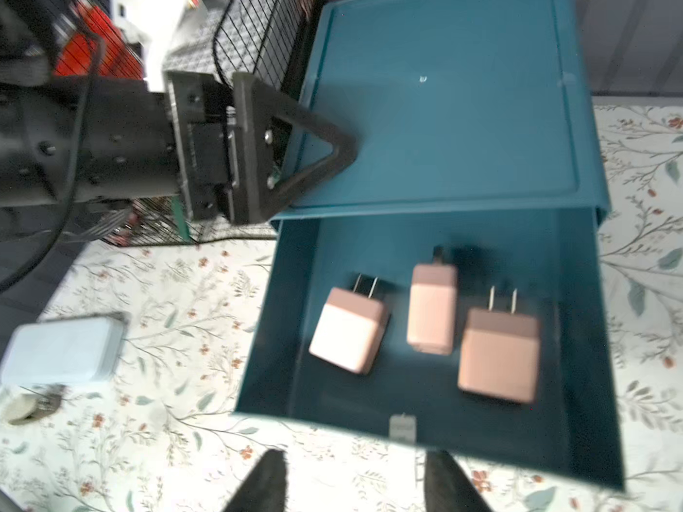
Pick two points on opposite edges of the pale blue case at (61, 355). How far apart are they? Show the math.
Real span ~ 10.5 cm
Opposite edges: (58, 320), (64, 385)
Apparent span = sqrt((64 - 58)**2 + (385 - 320)**2) = 65 px
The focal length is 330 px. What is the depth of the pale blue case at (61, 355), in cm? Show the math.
Distance from the camera = focal length * real span / apparent span = 330 * 10.5 / 65 = 53.3 cm
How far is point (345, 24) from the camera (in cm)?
27.4
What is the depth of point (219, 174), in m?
0.163
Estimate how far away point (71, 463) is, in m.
0.450
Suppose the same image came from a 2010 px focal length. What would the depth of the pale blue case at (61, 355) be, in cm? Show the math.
Distance from the camera = focal length * real span / apparent span = 2010 * 10.5 / 65 = 324.7 cm
